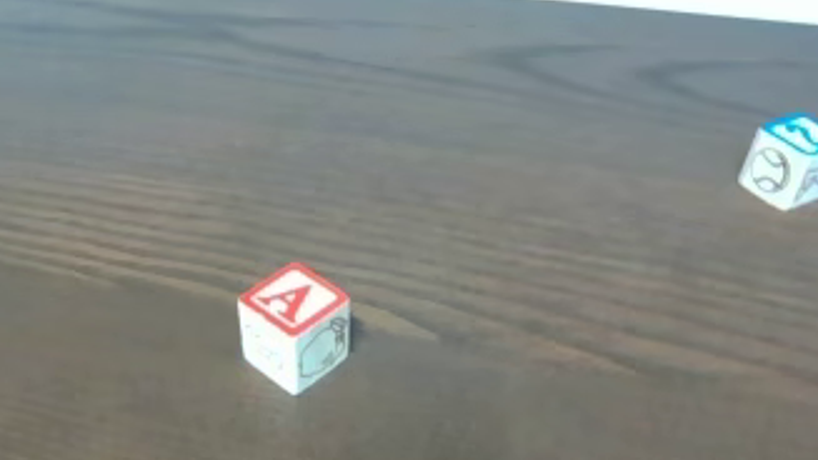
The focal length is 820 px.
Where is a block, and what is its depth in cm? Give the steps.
Position in the image: (296, 306)
Edges: (256, 287), (336, 367)
Size in pixels = √((336 − 256)² + (367 − 287)²) = 113 px
Physical size ≈ 4.2 cm
Distance = focal length × physical size / size in pixels = 820 × 4.2 / 113 = 30.5 cm
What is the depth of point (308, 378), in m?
0.299
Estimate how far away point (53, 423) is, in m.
0.291
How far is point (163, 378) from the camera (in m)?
0.305
